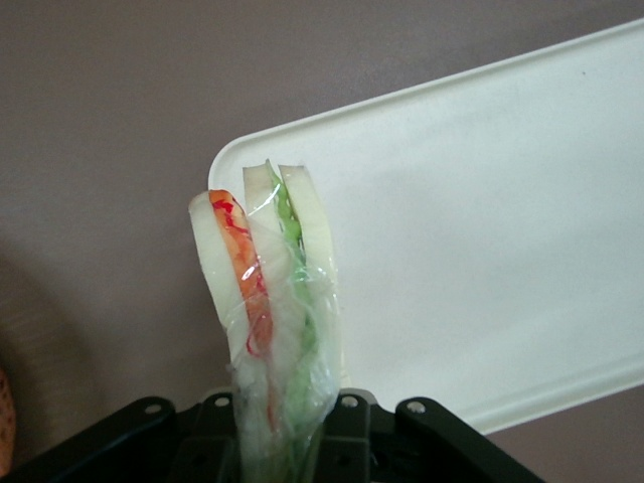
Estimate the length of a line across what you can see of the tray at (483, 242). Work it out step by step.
Real size ≈ 27.8 cm
Edge pixels: (421, 85), (521, 423)
Size in the image = sqrt((521 - 421)^2 + (423 - 85)^2) = 352 px
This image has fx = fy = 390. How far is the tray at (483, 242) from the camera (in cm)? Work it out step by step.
Distance = focal length * real size / size in the image = 390 * 27.8 / 352 = 30.8 cm
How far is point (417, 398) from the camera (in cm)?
11.7
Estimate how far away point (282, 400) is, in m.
0.112
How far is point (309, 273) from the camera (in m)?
0.134
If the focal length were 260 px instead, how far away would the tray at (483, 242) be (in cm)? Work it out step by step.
Distance = focal length * real size / size in the image = 260 * 27.8 / 352 = 20.5 cm
